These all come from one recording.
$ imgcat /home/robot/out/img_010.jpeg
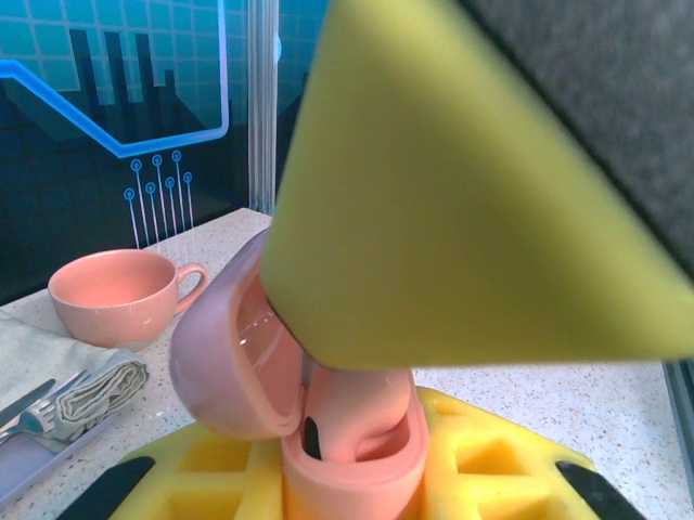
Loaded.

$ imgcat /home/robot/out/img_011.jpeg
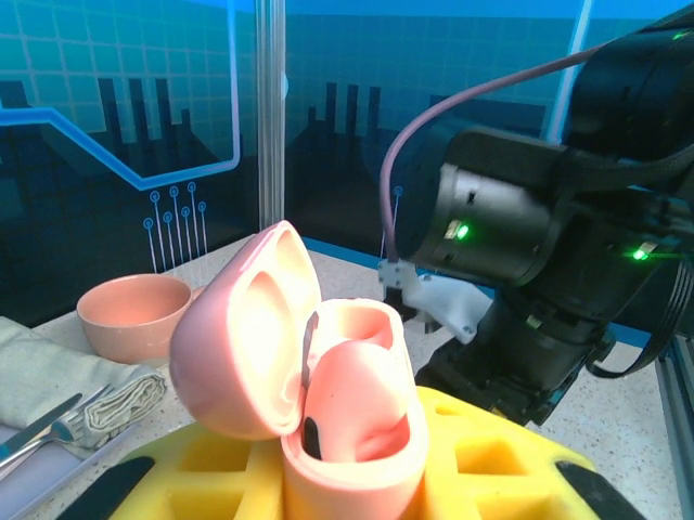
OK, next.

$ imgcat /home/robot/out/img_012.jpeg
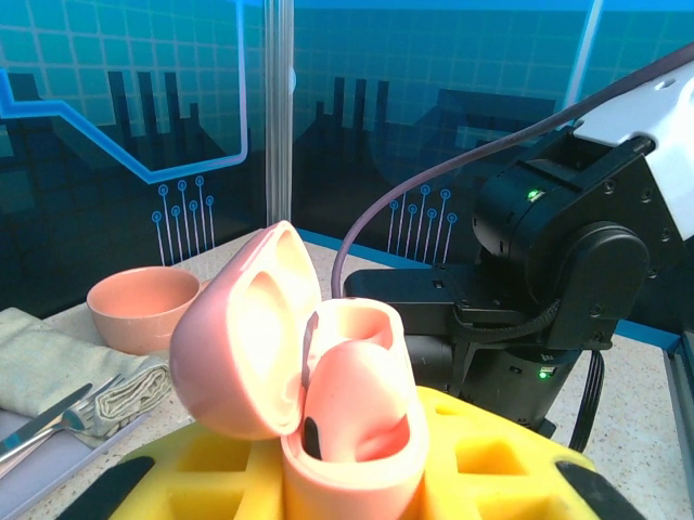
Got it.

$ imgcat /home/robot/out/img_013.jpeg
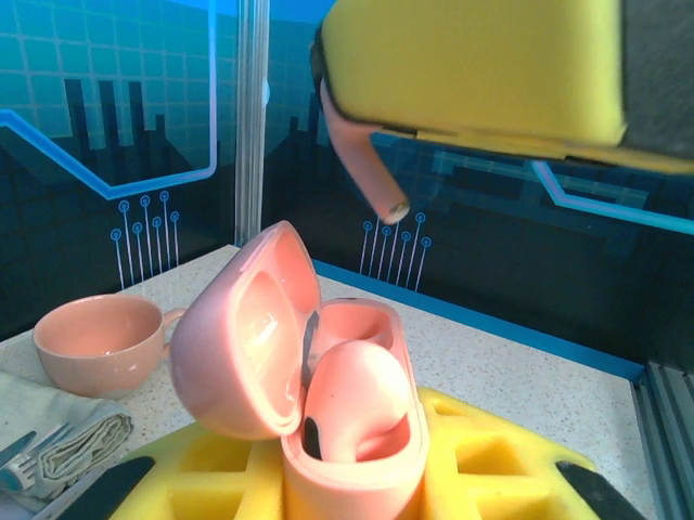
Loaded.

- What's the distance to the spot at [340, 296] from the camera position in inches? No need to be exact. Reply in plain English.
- Close to 26 in.
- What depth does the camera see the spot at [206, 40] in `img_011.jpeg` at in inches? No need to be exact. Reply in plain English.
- About 26 in.
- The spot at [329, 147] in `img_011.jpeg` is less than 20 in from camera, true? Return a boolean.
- False
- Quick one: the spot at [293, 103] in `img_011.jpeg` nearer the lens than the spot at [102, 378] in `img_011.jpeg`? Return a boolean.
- False
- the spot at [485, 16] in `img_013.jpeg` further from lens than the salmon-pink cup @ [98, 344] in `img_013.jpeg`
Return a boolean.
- False
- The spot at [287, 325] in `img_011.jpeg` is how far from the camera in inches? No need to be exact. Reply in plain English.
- It's roughly 3 in from the lens.
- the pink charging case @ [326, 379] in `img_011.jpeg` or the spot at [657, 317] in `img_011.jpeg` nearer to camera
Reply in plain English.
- The nearer one is the pink charging case @ [326, 379] in `img_011.jpeg`.
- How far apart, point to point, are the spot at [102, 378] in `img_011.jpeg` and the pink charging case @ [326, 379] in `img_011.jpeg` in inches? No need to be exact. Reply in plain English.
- That's roughly 18 in.
